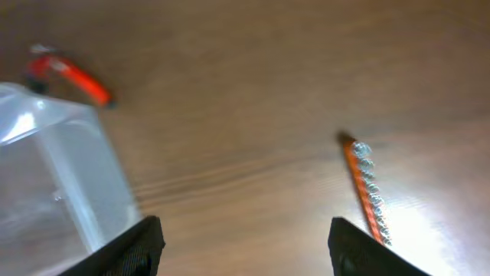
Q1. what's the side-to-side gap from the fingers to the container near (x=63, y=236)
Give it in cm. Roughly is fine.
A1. 22 centimeters to the left

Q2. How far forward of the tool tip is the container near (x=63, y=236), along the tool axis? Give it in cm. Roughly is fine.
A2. 15 centimeters

